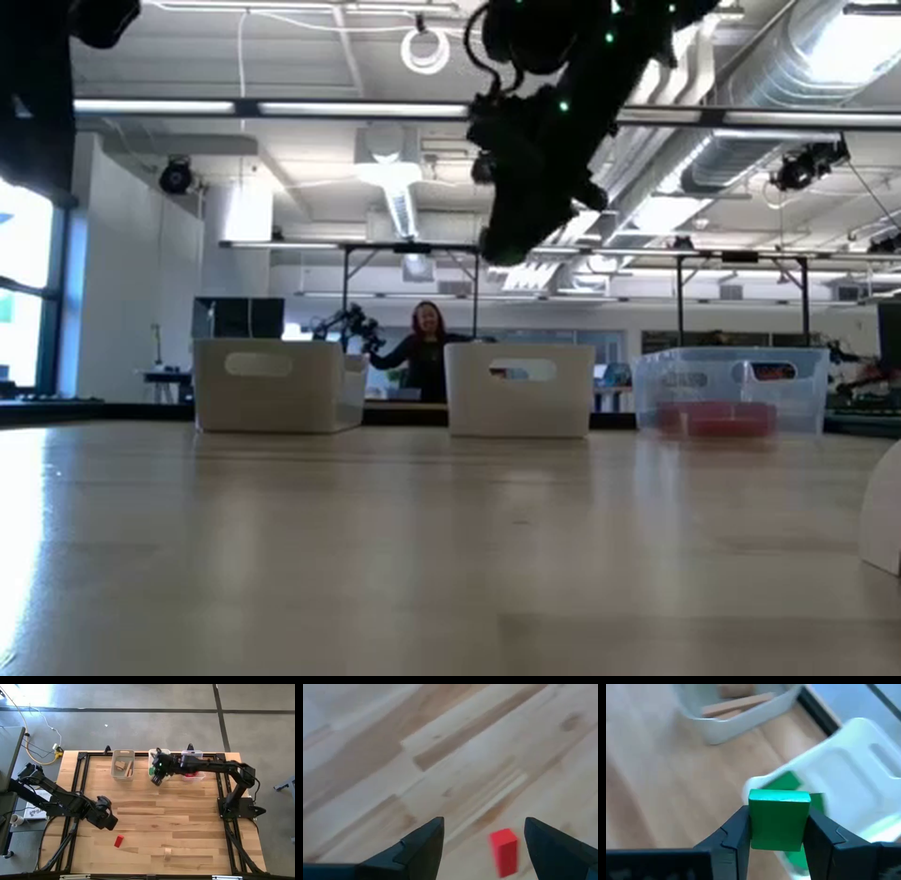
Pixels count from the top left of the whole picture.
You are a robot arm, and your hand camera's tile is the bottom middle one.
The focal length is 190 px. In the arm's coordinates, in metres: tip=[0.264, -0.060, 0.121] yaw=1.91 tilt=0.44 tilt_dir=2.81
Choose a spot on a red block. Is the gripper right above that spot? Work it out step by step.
Red block: pixel (504, 852)
Spot straight below the gripper: (446, 808)
Gap right in the image: about 0.074 m
Gap up in the image: about -0.060 m
Image right, in the arm's axes = (cos(yaw), sin(yaw)) = (cos(1.91), sin(1.91)) = (-0.333, 0.943)
Image up, in the arm's axes = (-sin(yaw), cos(yaw)) = (-0.943, -0.333)
Move = gap right * image right + gap up * image up = 0.074 * (-0.333, 0.943) + (-0.060) * (-0.943, -0.333) = (0.032, 0.090) m
Target = tip + move = (0.264, -0.060) + (0.032, 0.090) = (0.296, 0.030) m
Length of the move = sqrt(0.032^2 + 0.090^2) = 0.096 m
Lined up (within 0.02 m)? 0.096 >= 0.02, so no
